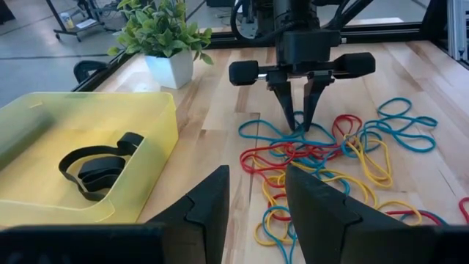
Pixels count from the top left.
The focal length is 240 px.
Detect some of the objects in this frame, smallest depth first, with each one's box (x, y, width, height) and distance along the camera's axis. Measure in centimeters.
yellow rubber band: [346, 136, 48, 52]; 25.8 cm
black strap: [59, 132, 85, 69]; 28.4 cm
blue rubber band: [341, 129, 42, 29]; 29.4 cm
green potted plant: [108, 0, 105, 89]; 37.1 cm
yellow plastic bin: [0, 92, 178, 135]; 38.1 cm

